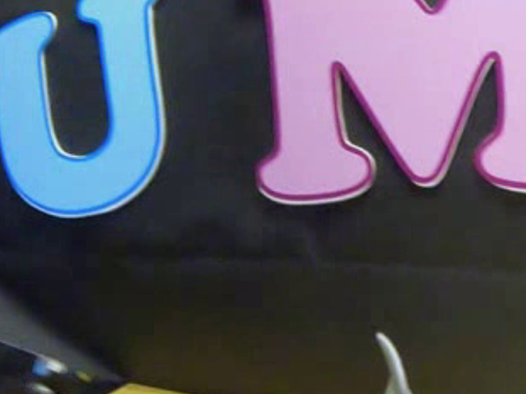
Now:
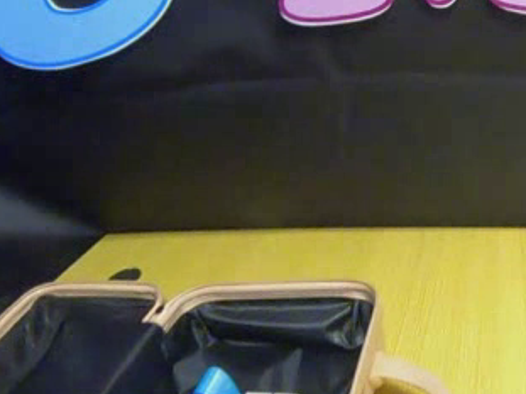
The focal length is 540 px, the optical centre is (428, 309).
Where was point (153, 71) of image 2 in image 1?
[149, 237]
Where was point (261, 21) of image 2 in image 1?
[244, 190]
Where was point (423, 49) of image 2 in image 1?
[411, 238]
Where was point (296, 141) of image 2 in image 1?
[289, 326]
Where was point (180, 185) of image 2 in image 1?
[182, 352]
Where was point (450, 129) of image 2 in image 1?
[449, 326]
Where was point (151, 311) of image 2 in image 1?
out of view
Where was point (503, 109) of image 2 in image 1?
[507, 305]
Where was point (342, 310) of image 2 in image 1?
out of view
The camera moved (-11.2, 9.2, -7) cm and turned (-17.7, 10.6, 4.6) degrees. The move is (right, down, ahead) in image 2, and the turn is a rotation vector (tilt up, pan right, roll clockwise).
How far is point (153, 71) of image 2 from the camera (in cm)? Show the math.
In image 1: (149, 237)
Lens distortion: too large to triangulate
Depth ~ 52.5 cm
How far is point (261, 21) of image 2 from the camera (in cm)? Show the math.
In image 1: (244, 190)
Lens distortion: too large to triangulate
Depth ~ 48.5 cm
